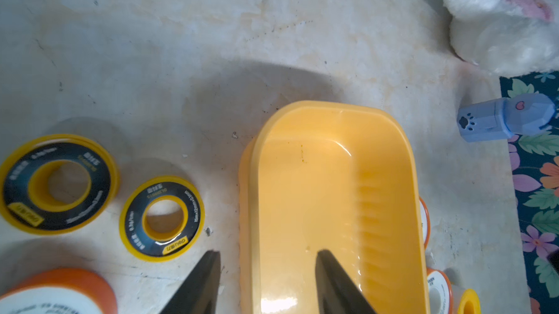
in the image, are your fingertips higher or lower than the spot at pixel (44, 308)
higher
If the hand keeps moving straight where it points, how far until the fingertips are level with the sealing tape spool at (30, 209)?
about 3.0 cm
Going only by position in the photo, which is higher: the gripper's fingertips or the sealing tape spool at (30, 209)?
the sealing tape spool at (30, 209)
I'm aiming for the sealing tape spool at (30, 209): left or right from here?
left
